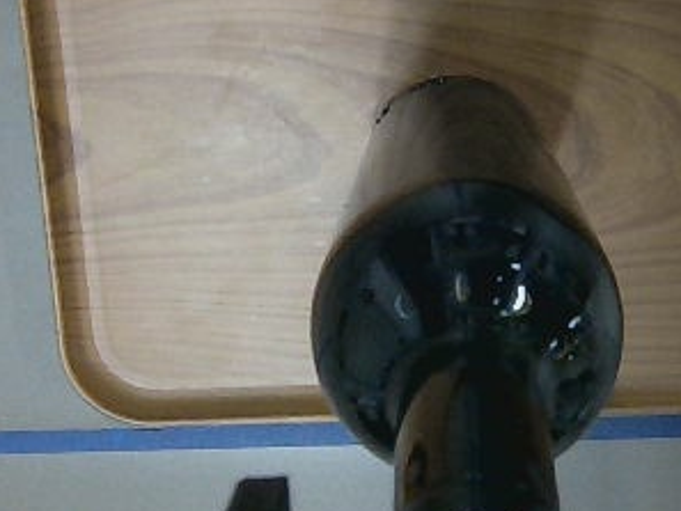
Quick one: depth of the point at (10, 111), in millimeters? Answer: I'd say 397mm.
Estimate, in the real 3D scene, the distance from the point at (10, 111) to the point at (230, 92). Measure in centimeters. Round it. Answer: I'd say 8cm.
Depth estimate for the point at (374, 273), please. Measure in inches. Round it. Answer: 9in or so.
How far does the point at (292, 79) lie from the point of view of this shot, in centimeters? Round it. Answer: About 38cm from the camera.
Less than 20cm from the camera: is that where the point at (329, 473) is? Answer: no
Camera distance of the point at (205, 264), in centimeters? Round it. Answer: About 41cm.
